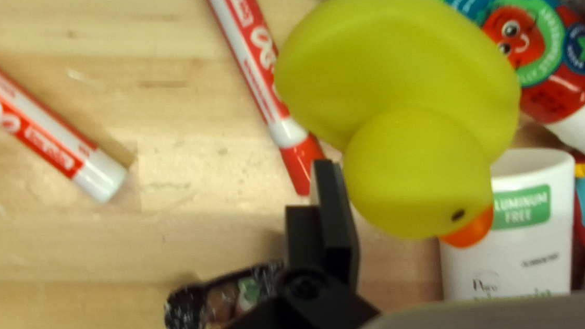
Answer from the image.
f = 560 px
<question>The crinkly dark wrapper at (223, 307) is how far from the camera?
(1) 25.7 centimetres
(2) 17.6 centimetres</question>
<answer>(1)</answer>
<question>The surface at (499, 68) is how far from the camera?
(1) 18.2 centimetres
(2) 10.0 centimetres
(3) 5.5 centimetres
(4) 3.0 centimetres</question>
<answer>(1)</answer>
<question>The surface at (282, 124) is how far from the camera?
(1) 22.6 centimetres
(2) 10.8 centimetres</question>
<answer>(1)</answer>
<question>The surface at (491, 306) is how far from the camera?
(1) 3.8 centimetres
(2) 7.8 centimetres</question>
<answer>(2)</answer>
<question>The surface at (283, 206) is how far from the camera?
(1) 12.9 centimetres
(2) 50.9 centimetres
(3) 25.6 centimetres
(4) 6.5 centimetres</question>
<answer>(3)</answer>
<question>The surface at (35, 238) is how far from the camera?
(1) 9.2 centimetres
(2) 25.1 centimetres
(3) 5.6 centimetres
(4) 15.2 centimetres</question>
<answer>(2)</answer>
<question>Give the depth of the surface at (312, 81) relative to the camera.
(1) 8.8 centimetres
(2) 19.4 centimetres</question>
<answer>(2)</answer>
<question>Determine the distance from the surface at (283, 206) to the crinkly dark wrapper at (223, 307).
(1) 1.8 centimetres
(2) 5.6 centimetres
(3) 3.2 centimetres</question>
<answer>(2)</answer>
